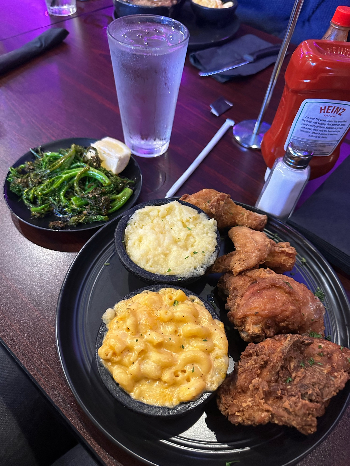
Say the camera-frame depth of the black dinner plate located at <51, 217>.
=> 40.3 centimeters.
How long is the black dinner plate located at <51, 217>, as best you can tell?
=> 15.3 centimeters.
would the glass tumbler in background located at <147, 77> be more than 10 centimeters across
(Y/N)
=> N.
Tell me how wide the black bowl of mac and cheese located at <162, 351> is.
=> 10.2 centimeters.
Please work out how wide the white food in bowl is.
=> 8.7 centimeters.
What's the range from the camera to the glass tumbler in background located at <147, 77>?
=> 41.0 centimeters.
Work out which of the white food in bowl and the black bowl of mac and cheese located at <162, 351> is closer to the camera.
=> The black bowl of mac and cheese.
